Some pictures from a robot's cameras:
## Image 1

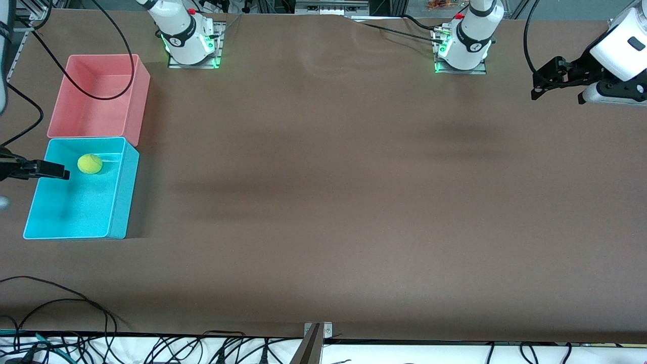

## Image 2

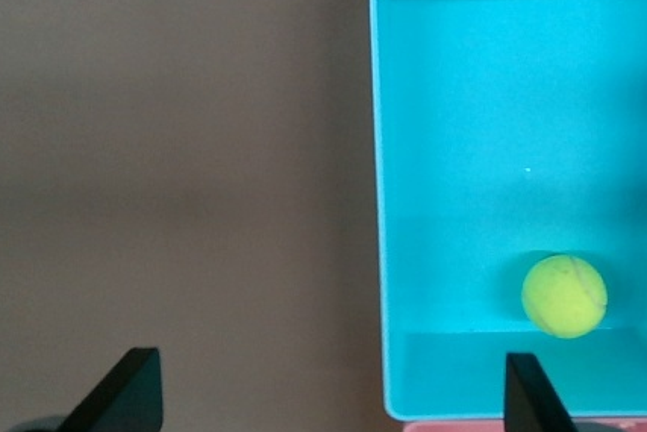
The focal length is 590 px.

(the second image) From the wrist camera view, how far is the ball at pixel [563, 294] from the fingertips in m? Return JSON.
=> {"estimate_m": 0.335}
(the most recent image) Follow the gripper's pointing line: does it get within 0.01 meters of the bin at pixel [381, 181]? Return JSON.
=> {"estimate": false}
